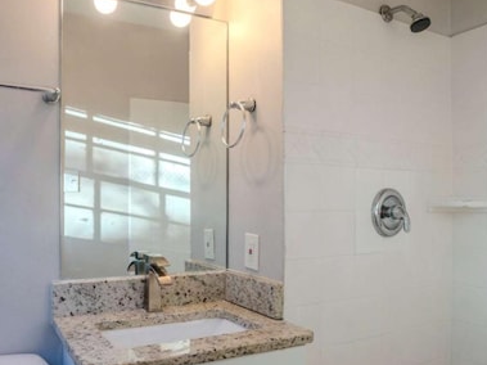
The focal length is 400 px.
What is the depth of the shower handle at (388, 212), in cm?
154.0
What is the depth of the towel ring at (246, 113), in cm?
150.2
